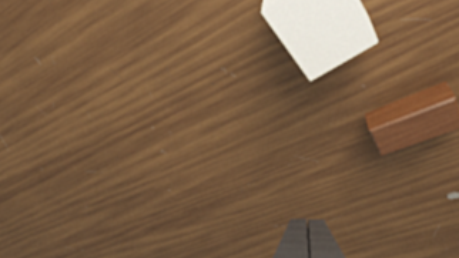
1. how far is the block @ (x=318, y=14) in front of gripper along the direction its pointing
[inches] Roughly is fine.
~5 in
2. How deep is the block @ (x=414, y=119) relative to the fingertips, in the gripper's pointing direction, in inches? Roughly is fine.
~6 in
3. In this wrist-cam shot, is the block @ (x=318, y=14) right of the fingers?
Yes
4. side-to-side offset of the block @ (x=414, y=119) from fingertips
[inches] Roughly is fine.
Right: 3 in
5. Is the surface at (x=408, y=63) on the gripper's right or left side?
Right
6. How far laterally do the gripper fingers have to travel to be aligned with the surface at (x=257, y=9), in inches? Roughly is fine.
Left: 1 in
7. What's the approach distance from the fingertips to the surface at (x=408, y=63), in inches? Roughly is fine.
~7 in
